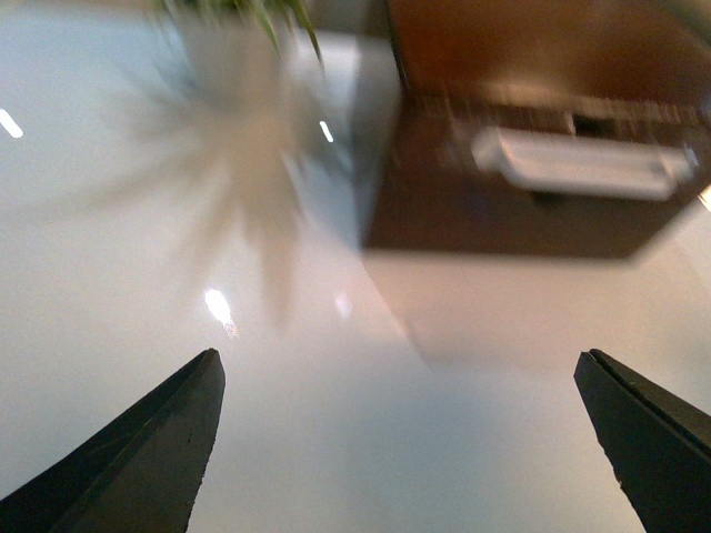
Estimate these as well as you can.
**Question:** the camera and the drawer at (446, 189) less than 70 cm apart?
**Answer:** Yep.

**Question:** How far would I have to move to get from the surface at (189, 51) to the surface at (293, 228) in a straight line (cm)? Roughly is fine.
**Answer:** I'd say 29 cm.

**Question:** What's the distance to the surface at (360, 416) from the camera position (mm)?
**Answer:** Close to 389 mm.

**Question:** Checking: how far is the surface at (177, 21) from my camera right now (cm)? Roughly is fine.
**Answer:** 54 cm, roughly.

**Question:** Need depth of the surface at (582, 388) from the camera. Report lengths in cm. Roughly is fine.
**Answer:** The surface at (582, 388) sits about 10 cm away.

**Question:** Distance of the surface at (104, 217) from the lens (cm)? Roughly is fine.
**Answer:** It's 46 cm away.

